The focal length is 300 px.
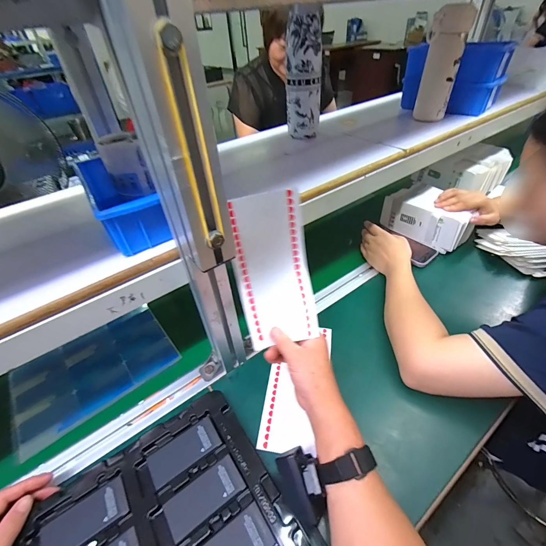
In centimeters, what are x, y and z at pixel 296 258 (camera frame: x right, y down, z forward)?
(3.2, -1.9, 40.1)

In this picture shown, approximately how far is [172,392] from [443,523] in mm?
948

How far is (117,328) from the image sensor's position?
565 millimetres

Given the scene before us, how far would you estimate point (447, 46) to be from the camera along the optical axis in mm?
561

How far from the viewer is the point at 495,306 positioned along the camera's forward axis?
0.575 meters

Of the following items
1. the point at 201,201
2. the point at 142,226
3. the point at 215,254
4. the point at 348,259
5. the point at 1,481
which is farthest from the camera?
the point at 348,259

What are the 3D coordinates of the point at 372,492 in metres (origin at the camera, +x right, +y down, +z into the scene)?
(0.099, 0.219, 0.295)

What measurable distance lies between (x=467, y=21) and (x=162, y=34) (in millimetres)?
647

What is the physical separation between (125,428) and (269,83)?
1127mm

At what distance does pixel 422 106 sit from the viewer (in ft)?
2.070

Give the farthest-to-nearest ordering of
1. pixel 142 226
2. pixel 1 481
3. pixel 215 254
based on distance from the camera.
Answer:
pixel 1 481, pixel 142 226, pixel 215 254

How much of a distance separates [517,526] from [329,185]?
3.611 feet

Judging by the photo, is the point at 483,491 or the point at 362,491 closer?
the point at 362,491

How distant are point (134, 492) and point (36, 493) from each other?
11.5 centimetres

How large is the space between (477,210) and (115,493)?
79.2 centimetres

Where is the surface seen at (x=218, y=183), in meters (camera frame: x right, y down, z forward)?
(-0.046, -0.077, 0.254)

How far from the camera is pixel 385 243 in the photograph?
2.017 ft

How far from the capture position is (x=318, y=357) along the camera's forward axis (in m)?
0.371

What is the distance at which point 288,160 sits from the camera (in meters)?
0.557

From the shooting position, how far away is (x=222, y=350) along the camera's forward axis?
44.4 cm

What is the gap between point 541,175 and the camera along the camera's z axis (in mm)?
419

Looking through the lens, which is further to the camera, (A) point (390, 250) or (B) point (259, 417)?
(A) point (390, 250)

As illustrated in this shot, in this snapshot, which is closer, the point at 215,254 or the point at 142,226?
the point at 215,254
